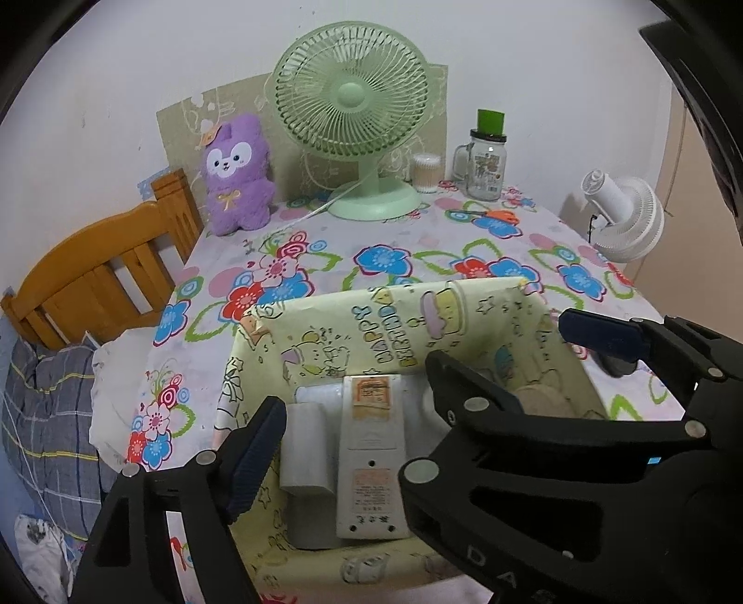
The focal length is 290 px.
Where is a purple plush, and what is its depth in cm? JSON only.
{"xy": [237, 172], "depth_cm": 39.3}
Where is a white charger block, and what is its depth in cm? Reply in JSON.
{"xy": [307, 446], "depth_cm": 15.5}
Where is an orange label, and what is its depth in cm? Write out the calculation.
Position in the image: (372, 397)
Edges: (352, 399), (390, 399)
Span in the image = 390 - 352 = 38 px
Physical span: about 2.7 cm
Depth = focal length * physical span / span in the image = 290 * 2.7 / 38 = 20.6 cm
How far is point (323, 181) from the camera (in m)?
0.54
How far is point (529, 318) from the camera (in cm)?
17.1
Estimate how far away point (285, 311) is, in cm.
17.0
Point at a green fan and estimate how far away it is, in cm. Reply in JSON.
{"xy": [353, 93], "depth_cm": 26.1}
